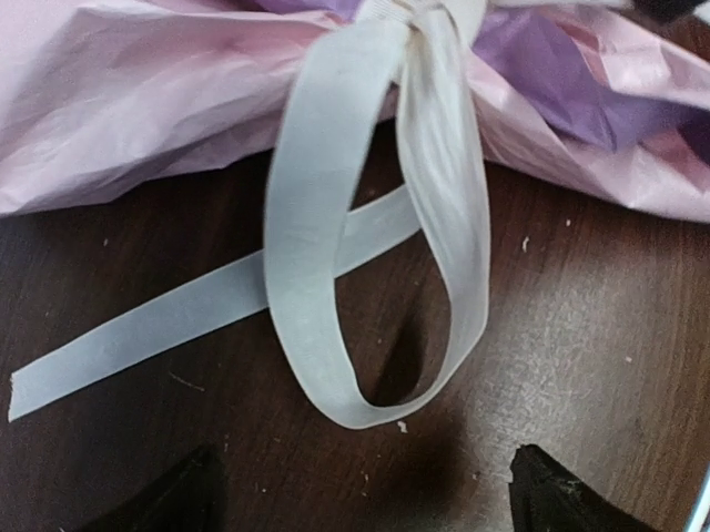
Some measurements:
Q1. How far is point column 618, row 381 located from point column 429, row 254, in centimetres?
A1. 9.6

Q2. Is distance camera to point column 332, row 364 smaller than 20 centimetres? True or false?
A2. True

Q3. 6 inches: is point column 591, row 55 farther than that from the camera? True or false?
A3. False

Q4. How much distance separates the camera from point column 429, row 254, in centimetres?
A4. 14.2

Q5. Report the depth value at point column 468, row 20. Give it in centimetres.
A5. 8.9

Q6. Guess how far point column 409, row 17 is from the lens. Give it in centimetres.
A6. 8.8

